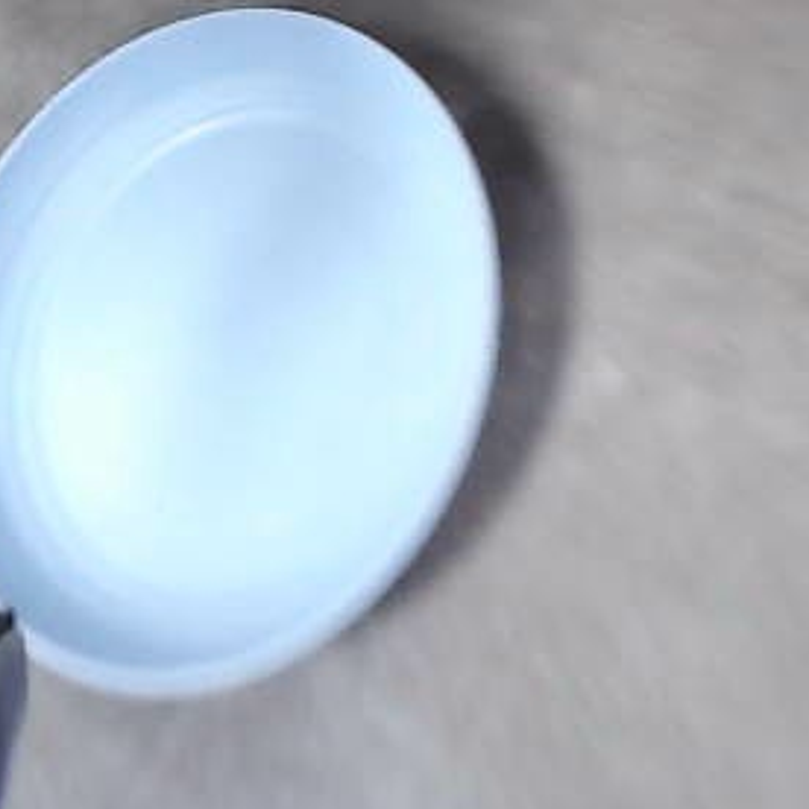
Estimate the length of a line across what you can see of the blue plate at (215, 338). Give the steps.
Actual size ≈ 20.0 cm
Opposite edges: (106, 691), (314, 16)
Size in pixels = √((314 - 106)² + (691 - 16)²) = 706 px
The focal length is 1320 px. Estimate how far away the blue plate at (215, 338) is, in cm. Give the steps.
Depth = focal length × actual size / size in pixels = 1320 × 20.0 / 706 = 37.4 cm
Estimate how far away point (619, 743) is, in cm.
32.5
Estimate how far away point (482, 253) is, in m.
0.345
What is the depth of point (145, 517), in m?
0.397
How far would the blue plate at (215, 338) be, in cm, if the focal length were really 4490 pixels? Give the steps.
Depth = focal length × actual size / size in pixels = 4490 × 20.0 / 706 = 127.2 cm
